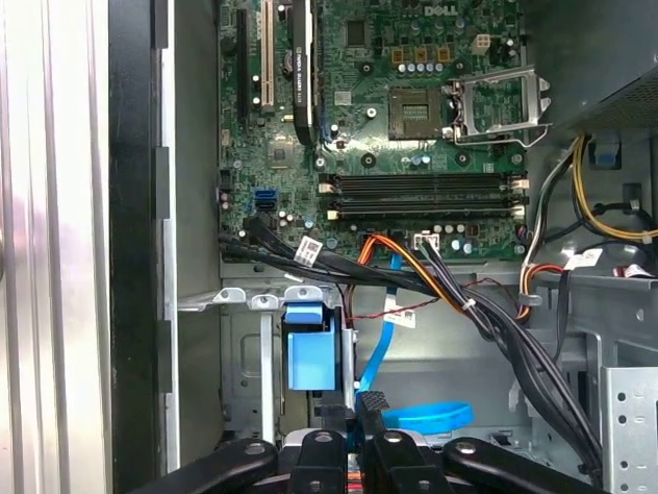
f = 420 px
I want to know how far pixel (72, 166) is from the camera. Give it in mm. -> 359 mm
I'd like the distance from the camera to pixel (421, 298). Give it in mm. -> 304 mm
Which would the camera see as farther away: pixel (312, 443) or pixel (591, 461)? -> Pixel (591, 461)
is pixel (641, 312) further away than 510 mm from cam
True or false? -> False
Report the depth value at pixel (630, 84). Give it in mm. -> 228 mm
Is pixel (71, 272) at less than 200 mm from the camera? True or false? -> False
